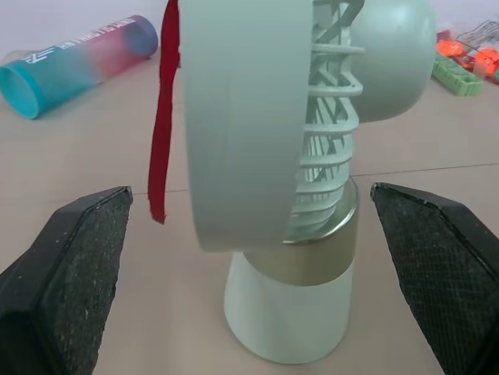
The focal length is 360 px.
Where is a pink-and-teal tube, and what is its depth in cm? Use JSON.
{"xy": [37, 83], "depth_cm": 37.6}
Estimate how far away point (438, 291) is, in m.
0.072
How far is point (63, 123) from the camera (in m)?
0.409
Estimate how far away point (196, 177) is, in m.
0.074
